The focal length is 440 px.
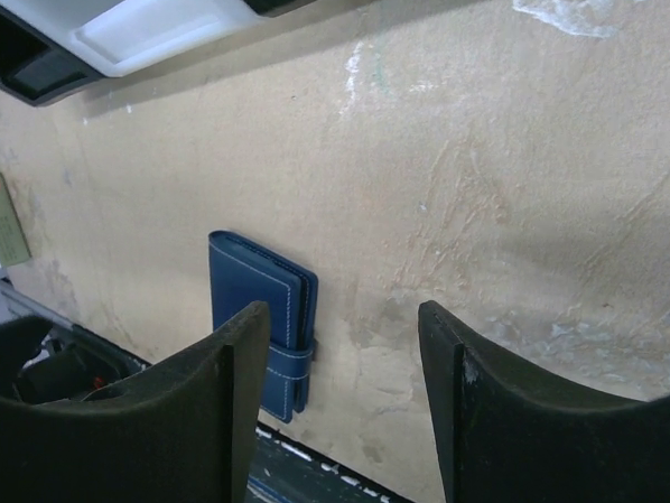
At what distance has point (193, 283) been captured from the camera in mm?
324

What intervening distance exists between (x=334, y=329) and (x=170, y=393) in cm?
17.3

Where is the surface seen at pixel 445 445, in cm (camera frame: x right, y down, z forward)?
(2.8, 4.9, 10.8)

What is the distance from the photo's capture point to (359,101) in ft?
0.603

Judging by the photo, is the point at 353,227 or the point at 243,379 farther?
the point at 353,227

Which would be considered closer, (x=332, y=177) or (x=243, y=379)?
(x=243, y=379)

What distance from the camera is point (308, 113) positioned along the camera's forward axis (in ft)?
0.668

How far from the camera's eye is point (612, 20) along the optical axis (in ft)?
0.402

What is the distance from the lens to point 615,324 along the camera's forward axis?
0.148 m

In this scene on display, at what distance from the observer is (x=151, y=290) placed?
1.221 feet

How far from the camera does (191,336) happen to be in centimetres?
35.6

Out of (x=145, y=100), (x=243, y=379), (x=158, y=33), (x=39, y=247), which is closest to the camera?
(x=243, y=379)

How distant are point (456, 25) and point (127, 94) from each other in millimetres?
230

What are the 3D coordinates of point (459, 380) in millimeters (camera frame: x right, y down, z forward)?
(27, 28, 93)

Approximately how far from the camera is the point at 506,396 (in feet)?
0.226

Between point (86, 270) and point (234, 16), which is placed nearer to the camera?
point (234, 16)

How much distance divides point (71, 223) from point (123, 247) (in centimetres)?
10.1

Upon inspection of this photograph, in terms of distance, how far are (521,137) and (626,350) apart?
8.3cm

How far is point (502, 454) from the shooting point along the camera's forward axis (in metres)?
0.068

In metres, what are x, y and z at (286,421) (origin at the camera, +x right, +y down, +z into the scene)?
(-0.030, 0.105, 0.269)

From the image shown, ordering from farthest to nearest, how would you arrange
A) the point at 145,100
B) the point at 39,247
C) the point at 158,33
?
the point at 39,247 → the point at 145,100 → the point at 158,33

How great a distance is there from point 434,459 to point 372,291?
9.7 cm

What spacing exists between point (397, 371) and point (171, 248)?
0.193 m
